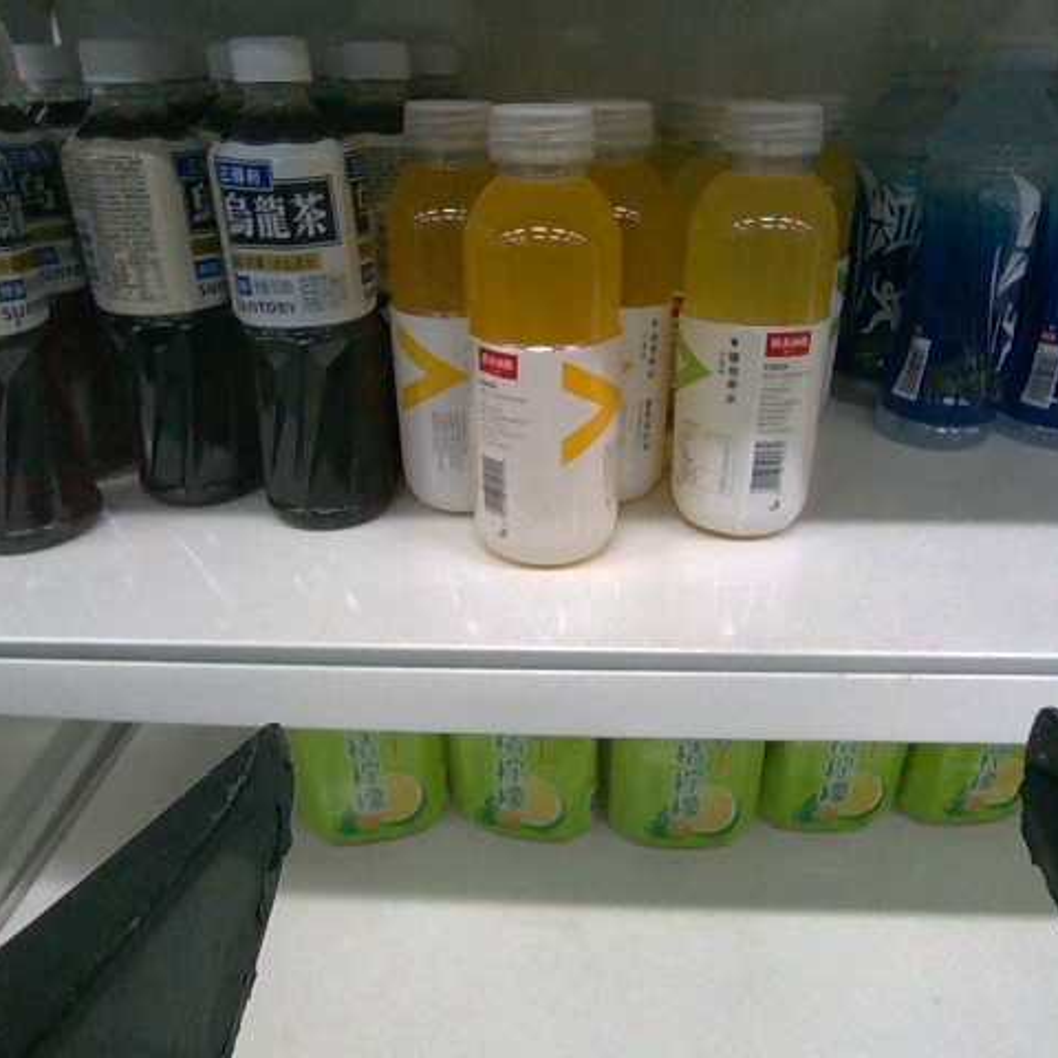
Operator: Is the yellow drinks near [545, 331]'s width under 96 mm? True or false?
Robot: True
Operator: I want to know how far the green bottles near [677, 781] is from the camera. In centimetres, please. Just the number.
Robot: 55.0
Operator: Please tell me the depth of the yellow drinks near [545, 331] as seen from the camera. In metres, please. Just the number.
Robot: 0.338
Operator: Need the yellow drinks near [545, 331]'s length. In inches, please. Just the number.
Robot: 7.2
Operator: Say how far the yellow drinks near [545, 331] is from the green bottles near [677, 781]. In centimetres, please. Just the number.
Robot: 32.1
